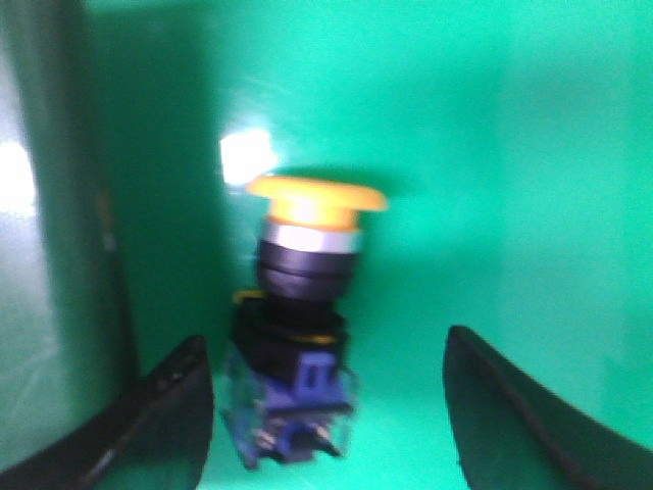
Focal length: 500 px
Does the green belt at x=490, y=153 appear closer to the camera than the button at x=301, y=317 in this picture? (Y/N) N
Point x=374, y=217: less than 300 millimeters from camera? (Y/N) Y
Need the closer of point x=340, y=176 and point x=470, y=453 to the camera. point x=470, y=453
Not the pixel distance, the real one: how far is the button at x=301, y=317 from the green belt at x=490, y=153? 80 millimeters
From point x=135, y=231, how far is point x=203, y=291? 28 millimeters
